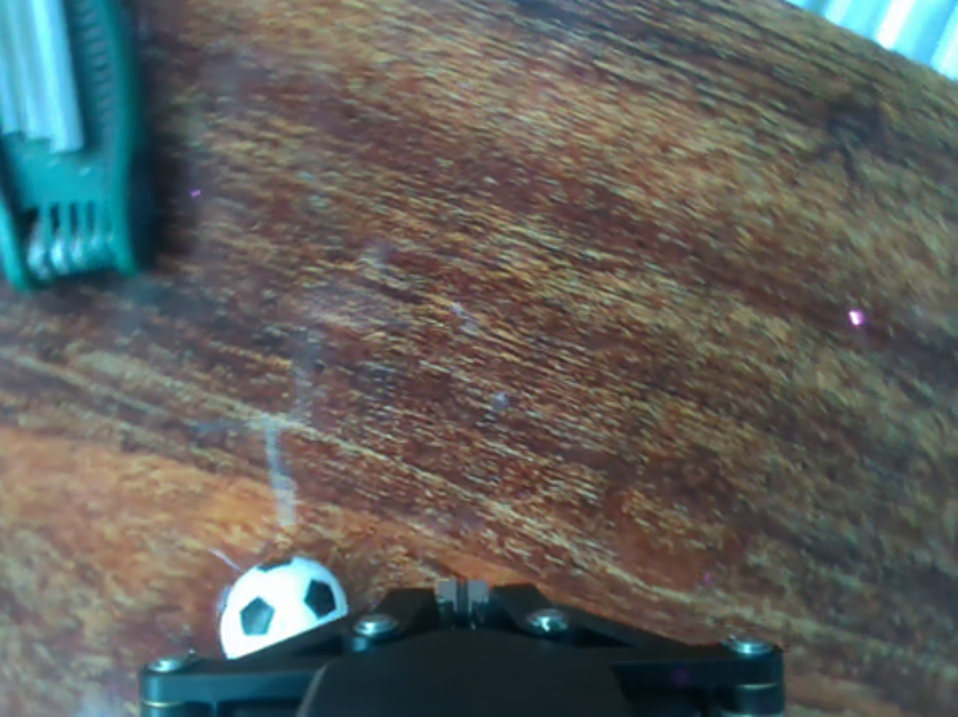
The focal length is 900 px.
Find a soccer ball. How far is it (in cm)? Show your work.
Pixel: (283, 599)
Endpoints: (221, 622), (332, 578)
Size in pixels = √((332 − 221)² + (622 − 578)²) = 119 px
Physical size ≈ 3.2 cm
Depth = focal length × physical size ÷ size in pixels = 900 × 3.2 ÷ 119 = 24.2 cm
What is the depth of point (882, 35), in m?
0.277
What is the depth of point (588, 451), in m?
0.280
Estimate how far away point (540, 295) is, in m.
0.275
